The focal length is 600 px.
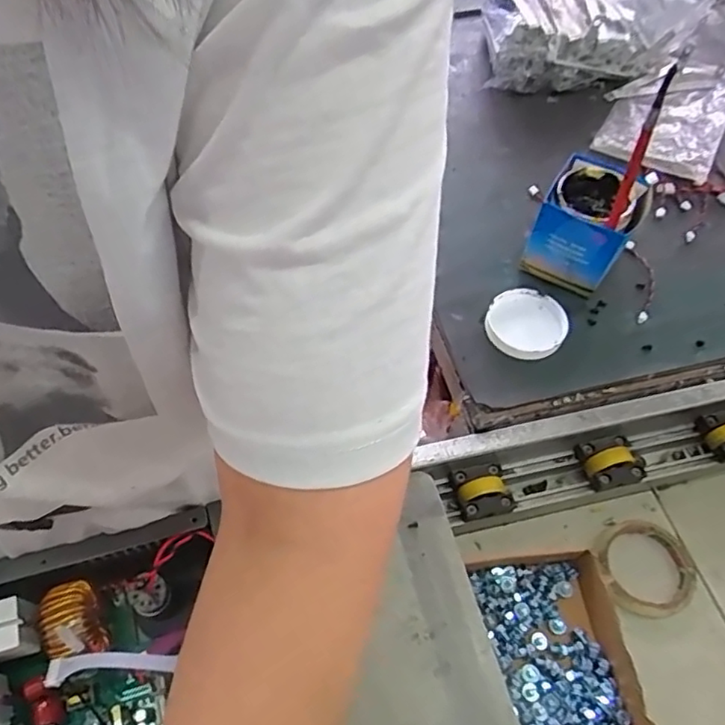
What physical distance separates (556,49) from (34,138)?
2.855ft

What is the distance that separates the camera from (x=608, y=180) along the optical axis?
0.687 metres

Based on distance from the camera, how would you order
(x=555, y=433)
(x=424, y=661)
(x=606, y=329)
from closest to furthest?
(x=424, y=661) < (x=555, y=433) < (x=606, y=329)

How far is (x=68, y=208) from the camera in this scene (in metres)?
0.165

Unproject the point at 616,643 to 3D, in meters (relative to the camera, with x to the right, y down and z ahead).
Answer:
(0.236, 0.263, 0.557)

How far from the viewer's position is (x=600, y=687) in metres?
0.544

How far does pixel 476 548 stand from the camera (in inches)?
24.53

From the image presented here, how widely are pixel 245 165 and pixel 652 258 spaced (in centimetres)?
71.0

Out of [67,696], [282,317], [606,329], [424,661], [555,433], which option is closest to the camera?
[282,317]

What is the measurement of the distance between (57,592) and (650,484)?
0.593m

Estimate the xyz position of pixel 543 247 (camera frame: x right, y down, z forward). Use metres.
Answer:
(0.206, -0.130, 0.714)

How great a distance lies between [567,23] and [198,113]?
0.851 m

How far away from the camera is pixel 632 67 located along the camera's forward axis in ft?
2.990

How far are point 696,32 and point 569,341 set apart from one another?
59.4 cm

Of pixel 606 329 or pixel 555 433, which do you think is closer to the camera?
pixel 555 433

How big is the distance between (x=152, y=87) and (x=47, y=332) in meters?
0.095

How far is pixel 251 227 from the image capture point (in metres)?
0.172

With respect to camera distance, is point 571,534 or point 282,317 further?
point 571,534

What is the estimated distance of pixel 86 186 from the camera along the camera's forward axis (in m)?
0.161

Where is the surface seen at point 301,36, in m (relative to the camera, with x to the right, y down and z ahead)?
(-0.016, -0.081, 0.156)

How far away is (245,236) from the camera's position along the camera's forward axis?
173mm

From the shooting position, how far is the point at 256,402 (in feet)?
0.637

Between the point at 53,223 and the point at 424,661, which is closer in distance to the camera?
the point at 53,223
